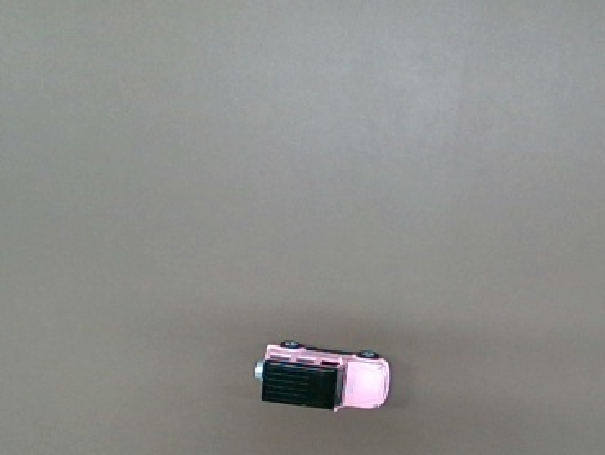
Quick one: depth of point [295, 243]?
A: 33.9 centimetres B: 64.5 centimetres C: 9.3 centimetres D: 17.8 centimetres
Answer: B
What is the distance between the camera and point [108, 177]?
A: 31.0 centimetres B: 67.0 centimetres
Answer: B
Point [187, 231] — depth?
A: 66.2 centimetres B: 36.2 centimetres
Answer: A
How far from the camera would you say point [378, 303] is?
A: 63.7 centimetres B: 30.3 centimetres
Answer: A
what is distance of point [275, 105] to the camera
A: 40.0 centimetres B: 25.1 centimetres C: 63.7 centimetres
Answer: C
How much distance separates the camera from point [434, 23]?
A: 112.0 centimetres B: 32.8 centimetres C: 17.8 centimetres D: 60.6 centimetres
Answer: D
Find the depth of point [141, 427].
A: 68.7 centimetres B: 149.5 centimetres C: 31.6 centimetres
Answer: A
Distance from point [295, 243] to point [141, 427]?
A: 25.9 centimetres B: 40.0 centimetres
Answer: A
